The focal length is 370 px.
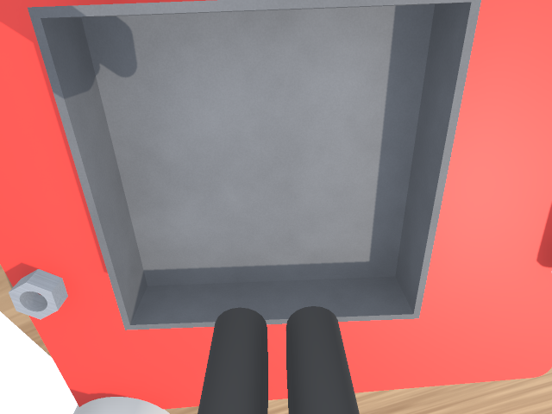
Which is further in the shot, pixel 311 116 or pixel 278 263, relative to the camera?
pixel 278 263

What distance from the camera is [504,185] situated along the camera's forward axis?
211 millimetres

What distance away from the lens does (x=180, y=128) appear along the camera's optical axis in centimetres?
19.0

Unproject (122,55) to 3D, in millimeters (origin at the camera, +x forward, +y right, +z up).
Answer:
(173, -72, 71)

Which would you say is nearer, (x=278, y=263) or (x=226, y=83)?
(x=226, y=83)

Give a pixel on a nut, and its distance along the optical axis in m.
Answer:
(35, 301), 0.236 m

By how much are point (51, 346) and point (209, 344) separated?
112 millimetres

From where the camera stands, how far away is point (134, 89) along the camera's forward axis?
0.180m

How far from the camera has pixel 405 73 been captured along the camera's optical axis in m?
0.179

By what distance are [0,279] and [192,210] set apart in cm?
13.8

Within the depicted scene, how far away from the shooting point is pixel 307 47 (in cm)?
17.3

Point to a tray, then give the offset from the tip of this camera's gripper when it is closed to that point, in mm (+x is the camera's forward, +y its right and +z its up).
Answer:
[261, 149], offset (108, -8, 63)

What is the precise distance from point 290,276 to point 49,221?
14.7cm

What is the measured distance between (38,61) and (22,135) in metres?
0.041

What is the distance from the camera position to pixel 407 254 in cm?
21.3

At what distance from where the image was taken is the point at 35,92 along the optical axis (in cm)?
18.3

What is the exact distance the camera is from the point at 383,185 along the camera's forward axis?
20.6cm

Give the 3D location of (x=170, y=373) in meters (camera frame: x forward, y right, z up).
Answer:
(0.279, -0.080, -0.126)

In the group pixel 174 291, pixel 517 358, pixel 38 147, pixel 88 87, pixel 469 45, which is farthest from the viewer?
pixel 517 358
